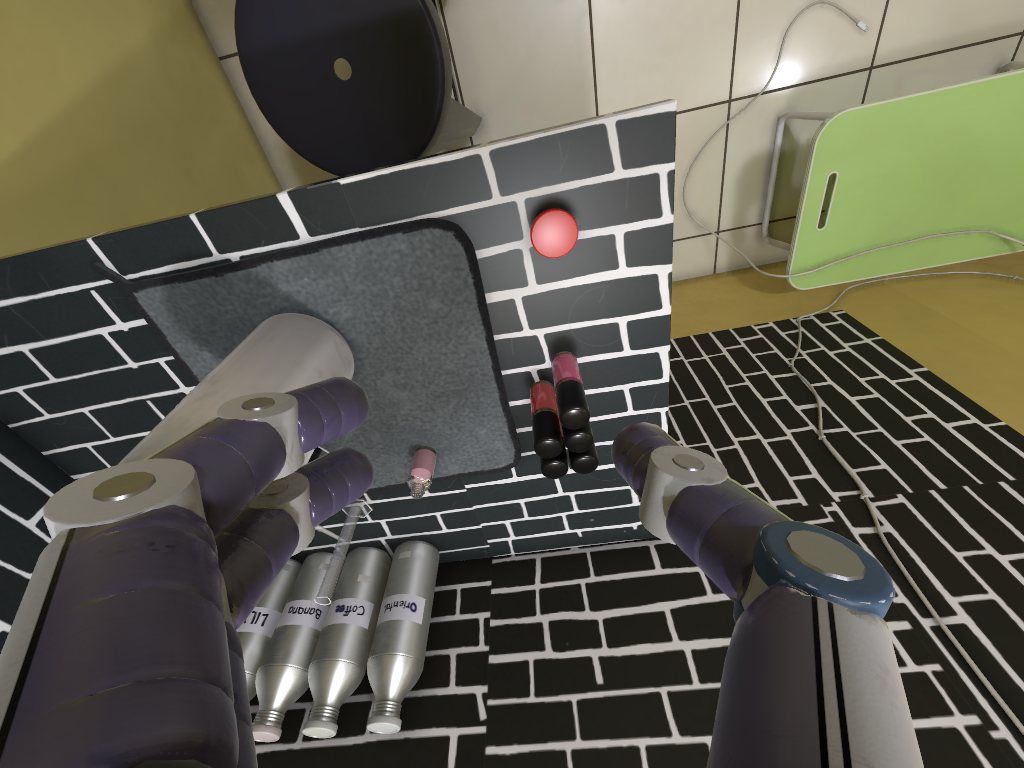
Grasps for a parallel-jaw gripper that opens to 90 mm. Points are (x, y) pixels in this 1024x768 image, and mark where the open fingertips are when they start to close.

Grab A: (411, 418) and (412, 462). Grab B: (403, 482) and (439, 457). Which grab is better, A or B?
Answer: B

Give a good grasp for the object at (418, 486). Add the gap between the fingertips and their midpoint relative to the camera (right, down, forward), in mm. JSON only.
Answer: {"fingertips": [[403, 457], [437, 483]], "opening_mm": 54, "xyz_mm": [-101, 97, 461]}

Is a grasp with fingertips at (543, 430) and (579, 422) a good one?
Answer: No

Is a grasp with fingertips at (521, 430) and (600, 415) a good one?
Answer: Yes

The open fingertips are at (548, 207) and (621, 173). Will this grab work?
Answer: No

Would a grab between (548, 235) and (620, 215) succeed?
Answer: No

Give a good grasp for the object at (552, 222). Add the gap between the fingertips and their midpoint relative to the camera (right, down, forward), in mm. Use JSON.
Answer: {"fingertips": [[517, 240], [587, 214]], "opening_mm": 58, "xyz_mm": [32, -125, 333]}

